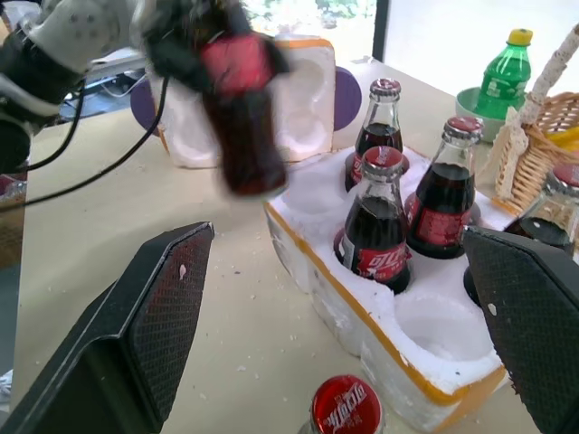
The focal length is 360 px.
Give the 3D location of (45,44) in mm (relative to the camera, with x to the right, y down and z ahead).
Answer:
(-181, -130, 265)

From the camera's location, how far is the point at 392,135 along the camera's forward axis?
35.5cm

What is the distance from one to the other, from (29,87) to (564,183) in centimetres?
38.7

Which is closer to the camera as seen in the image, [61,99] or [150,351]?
[150,351]

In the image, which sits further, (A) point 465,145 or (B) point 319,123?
(B) point 319,123

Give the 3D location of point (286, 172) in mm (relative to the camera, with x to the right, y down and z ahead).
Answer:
(0, -34, 272)

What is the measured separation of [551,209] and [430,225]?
3.57 inches

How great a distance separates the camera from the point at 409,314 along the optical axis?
0.867 feet

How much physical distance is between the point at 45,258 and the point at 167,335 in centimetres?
47.1

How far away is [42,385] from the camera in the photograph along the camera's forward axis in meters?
0.050

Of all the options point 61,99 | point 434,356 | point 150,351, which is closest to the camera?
point 150,351

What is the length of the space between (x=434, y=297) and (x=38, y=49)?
0.361 metres

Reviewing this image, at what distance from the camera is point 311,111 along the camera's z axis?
0.515 m

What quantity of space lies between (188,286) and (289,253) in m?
0.268

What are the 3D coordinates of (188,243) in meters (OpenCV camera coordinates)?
(-0.023, 0.006, 0.083)

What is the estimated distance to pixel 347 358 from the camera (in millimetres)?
320

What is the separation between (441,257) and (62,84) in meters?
0.349

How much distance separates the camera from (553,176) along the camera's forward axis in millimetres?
220

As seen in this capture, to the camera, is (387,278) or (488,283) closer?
(488,283)

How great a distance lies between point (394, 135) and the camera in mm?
358

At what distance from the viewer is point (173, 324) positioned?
2.82 inches

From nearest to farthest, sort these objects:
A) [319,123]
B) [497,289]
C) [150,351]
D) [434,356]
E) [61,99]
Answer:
[150,351], [497,289], [434,356], [61,99], [319,123]

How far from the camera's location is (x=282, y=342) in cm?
33.8
